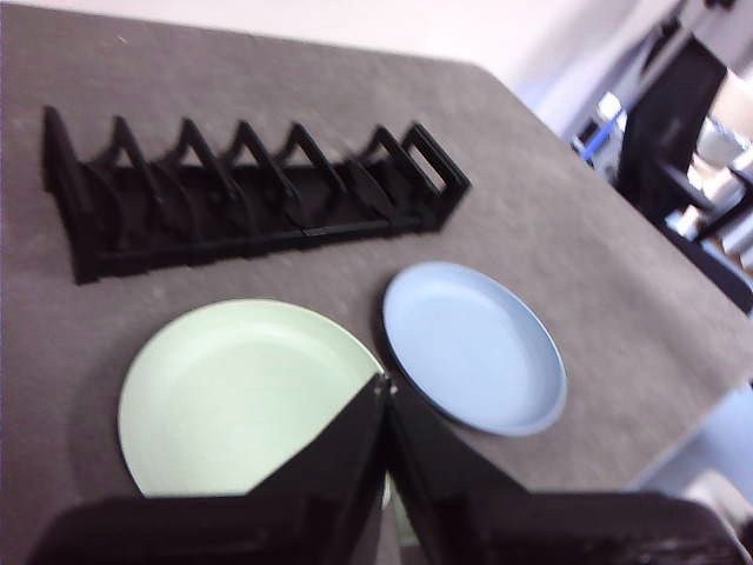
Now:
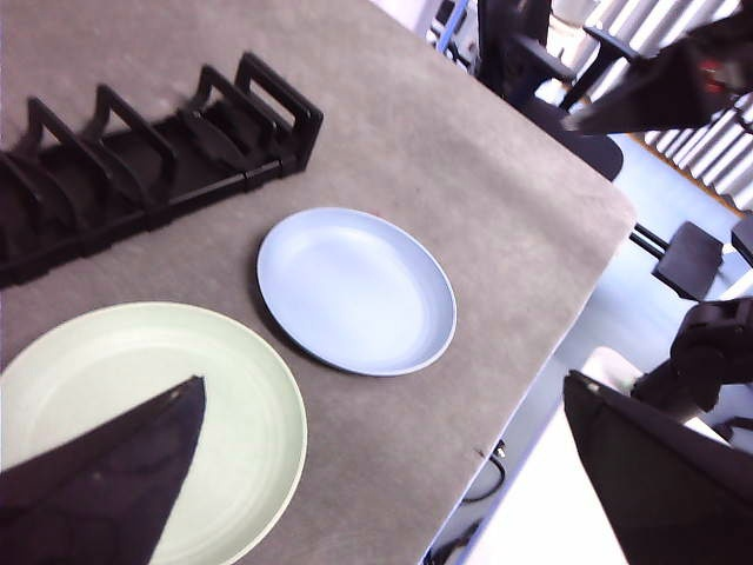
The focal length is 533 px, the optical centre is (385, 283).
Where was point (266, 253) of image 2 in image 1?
[395, 291]
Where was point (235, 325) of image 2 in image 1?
[357, 343]
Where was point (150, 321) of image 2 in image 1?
[287, 321]
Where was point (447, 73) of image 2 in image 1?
[587, 178]
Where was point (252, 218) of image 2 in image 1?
[386, 260]
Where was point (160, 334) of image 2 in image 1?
[293, 334]
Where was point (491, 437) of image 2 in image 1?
hidden
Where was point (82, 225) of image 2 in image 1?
[253, 230]
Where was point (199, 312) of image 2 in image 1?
[330, 324]
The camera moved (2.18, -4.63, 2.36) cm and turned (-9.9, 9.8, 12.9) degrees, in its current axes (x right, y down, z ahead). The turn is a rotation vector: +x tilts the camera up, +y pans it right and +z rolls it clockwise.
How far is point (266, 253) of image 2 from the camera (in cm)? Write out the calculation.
In image 1: (395, 291)
Lens distortion: small
Corrected for the turn = (395, 291) rotated by (9.9, -9.8, -12.9) degrees = (294, 206)
Shift in y = 206 − 253 = -47 px
Pixels from centre = 206 − 283 = -77 px
Depth = (focal length × move down − pixels from centre × move ahead) / shift = (533 × (-4.63) − (-77) × 2.36) / (-47) = (-2467.79 − (-181.72)) / (-47) = -2286.07 / (-47) = 48.6 cm
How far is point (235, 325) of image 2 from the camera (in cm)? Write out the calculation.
In image 1: (357, 343)
Lens distortion: small
Corrected for the turn = (357, 343) rotated by (9.9, -9.8, -12.9) degrees = (269, 267)
Shift in y = 267 − 325 = -58 px
Pixels from centre = 267 − 283 = -16 px
Depth = (focal length × move down − pixels from centre × move ahead) / shift = (533 × (-4.63) − (-16) × 2.36) / (-58) = (-2467.79 − (-37.76)) / (-58) = -2430.03 / (-58) = 41.9 cm
